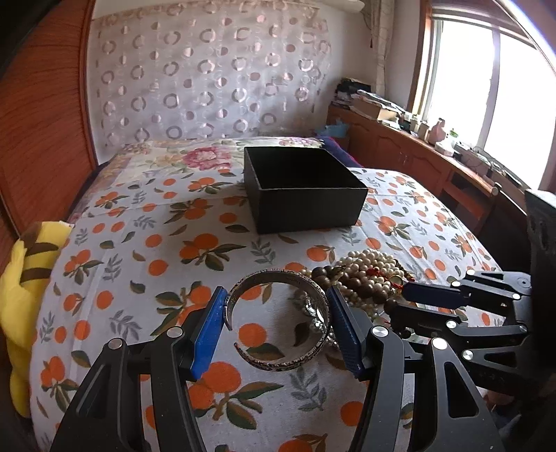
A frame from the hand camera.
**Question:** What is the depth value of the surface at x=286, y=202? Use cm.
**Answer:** 21.0

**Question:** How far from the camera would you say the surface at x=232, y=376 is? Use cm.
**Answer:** 12.4

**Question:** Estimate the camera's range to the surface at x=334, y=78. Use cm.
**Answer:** 172.9

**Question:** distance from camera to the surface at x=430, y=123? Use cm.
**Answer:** 128.3

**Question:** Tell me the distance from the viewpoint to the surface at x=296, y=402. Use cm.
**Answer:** 11.4

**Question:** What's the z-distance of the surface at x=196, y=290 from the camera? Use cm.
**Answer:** 17.4

